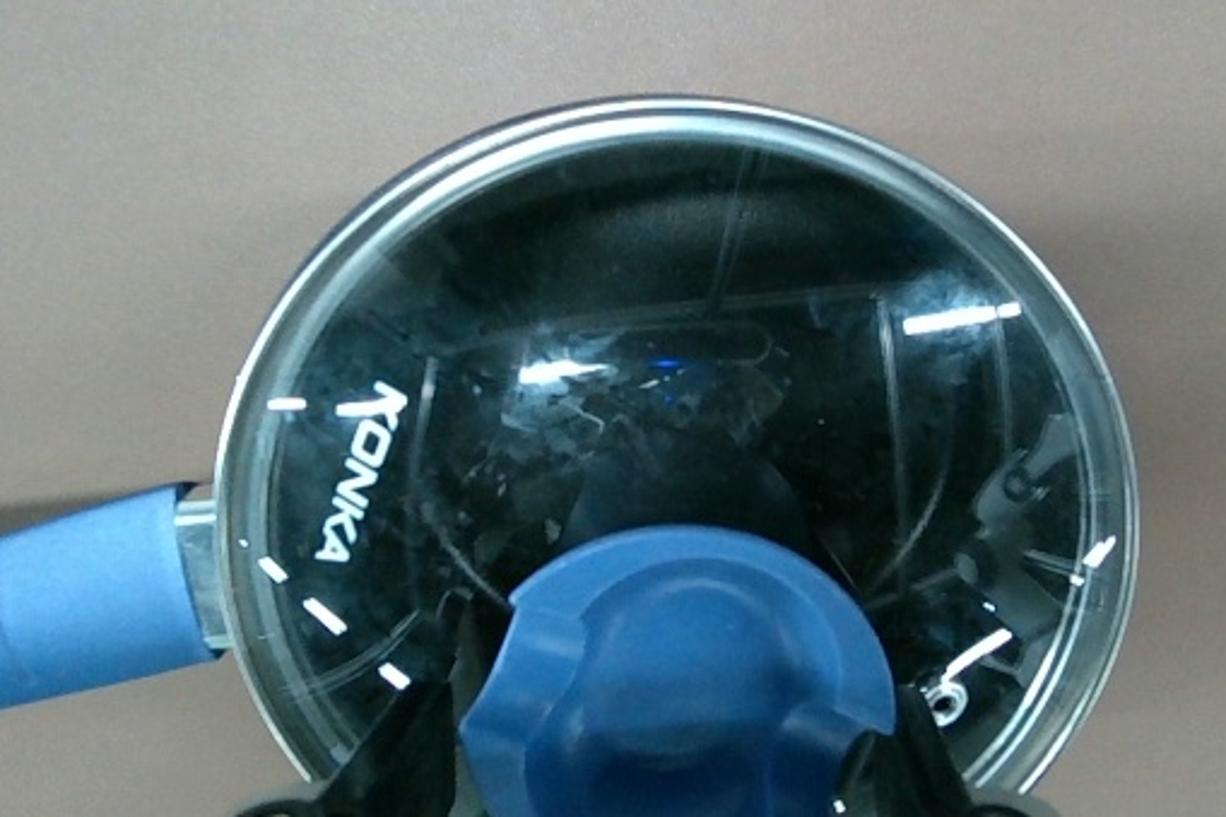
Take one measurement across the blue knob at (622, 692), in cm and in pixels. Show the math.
True size ≈ 5.2 cm
Edges: (502, 644), (837, 778)
Size in pixels = √((837 − 502)² + (778 − 644)²) = 361 px
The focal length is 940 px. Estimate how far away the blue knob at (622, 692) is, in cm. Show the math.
Depth = focal length × true size ÷ size in pixels = 940 × 5.2 ÷ 361 = 13.5 cm
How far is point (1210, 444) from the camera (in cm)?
26.7
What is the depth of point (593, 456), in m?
0.16
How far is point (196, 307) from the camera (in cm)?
24.7
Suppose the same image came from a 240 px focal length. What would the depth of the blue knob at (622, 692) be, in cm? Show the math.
Depth = focal length × true size ÷ size in pixels = 240 × 5.2 ÷ 361 = 3.5 cm
